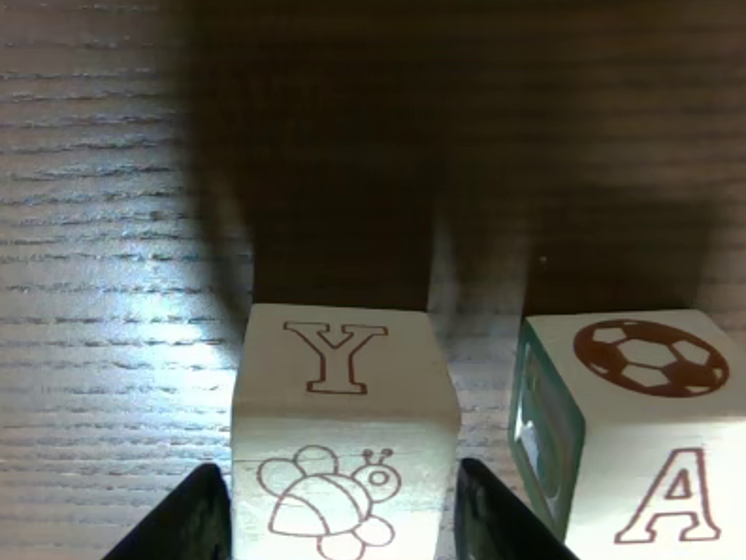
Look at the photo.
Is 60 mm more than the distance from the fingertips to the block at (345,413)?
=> yep
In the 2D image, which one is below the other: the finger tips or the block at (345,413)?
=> the finger tips
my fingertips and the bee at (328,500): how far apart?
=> about 1.1 cm
